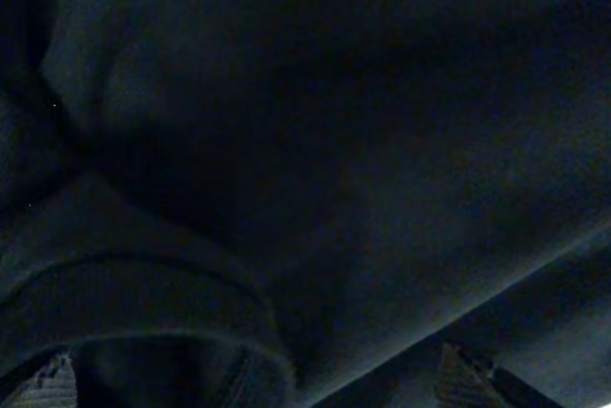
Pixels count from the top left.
Q: Shift needed to aim at the black garment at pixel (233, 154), excluding any forward motion? (in millimeters) Tell me briefly.
A: Go 6 millimeters left and 26 millimeters up.
Q: How far away along the pointing direction is the black garment from the gripper fingertips? (in millimeters) Tell me briefly.
A: 47 millimeters or so.
